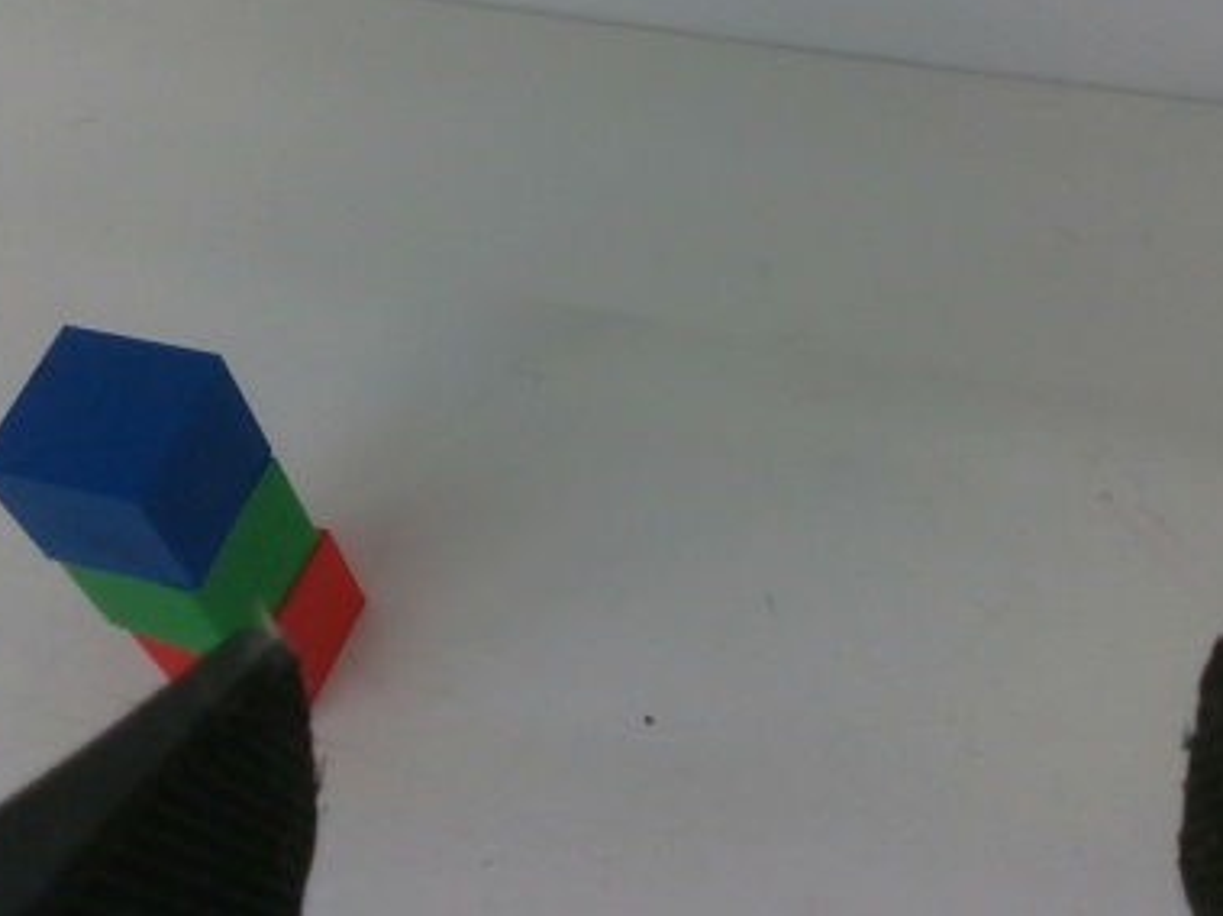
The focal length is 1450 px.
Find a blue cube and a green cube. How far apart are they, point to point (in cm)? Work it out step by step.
Blue cube: pixel (127, 453), depth ≈ 39.1 cm
Green cube: pixel (182, 617), depth ≈ 43.8 cm
Offset across the image ≈ 5.3 cm
Depth offset = 43.8 - 39.1 = 4.7 cm
Distance = √(offset across the image² + depth offset²) = √(5.3² + 4.7²) = 7.1 cm
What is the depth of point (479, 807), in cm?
47.9
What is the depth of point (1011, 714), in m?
0.486
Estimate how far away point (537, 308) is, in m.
0.612
